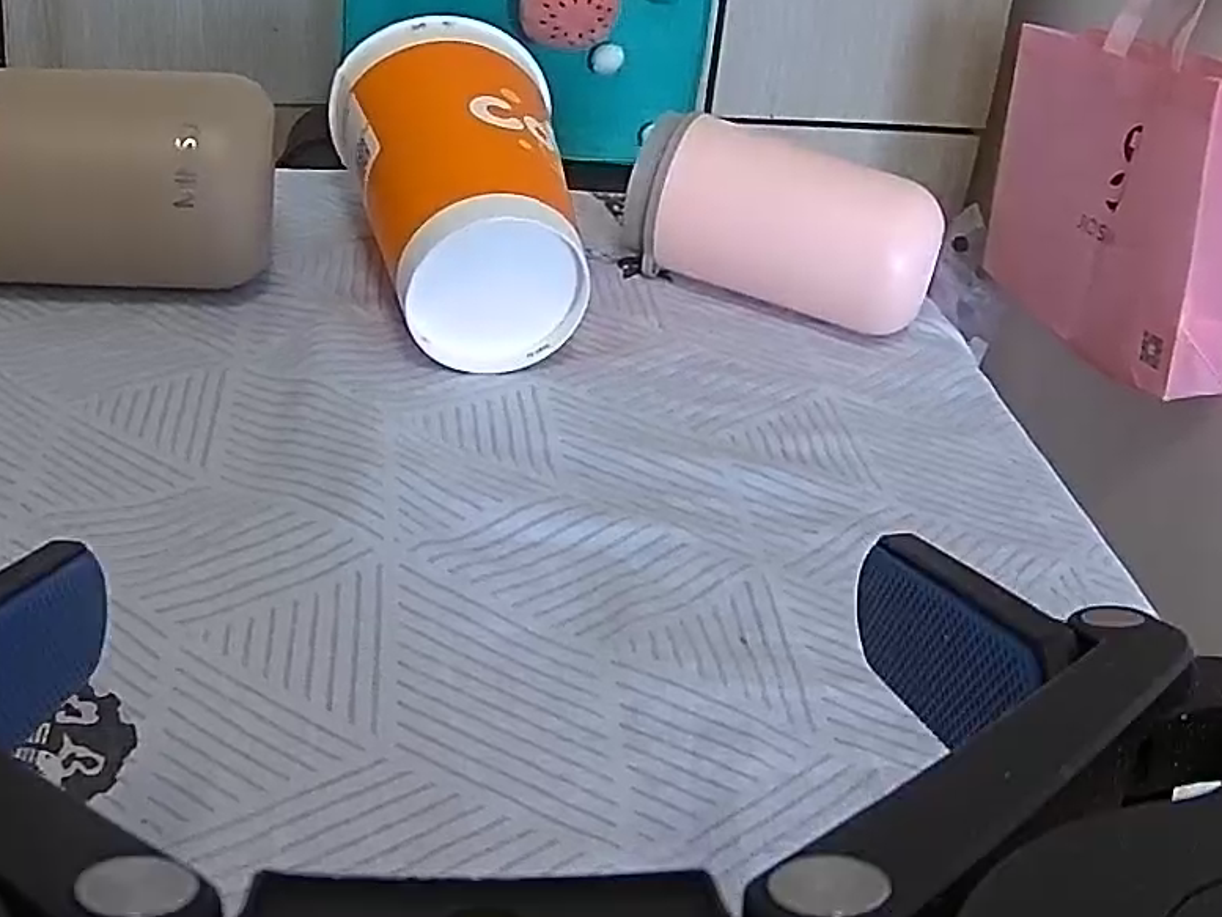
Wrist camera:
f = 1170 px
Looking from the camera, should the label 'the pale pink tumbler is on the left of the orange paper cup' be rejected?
yes
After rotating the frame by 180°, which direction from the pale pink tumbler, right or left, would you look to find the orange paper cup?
right
